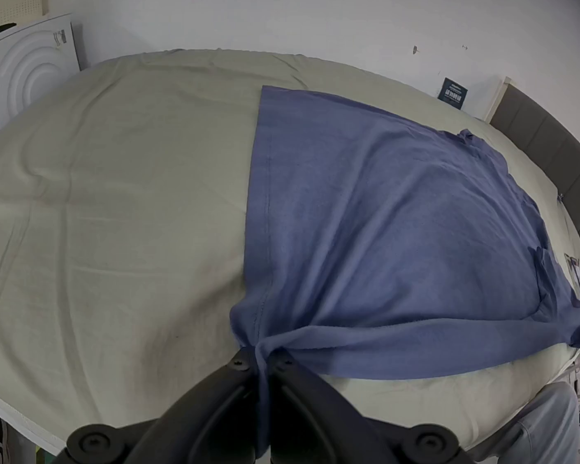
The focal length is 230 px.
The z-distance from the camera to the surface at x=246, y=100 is three hundred thirty-six millimetres.
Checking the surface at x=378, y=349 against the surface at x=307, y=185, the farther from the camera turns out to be the surface at x=307, y=185.
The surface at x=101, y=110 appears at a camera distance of two hundred eighty-four millimetres.
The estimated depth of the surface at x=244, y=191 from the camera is two hundred eleven millimetres.
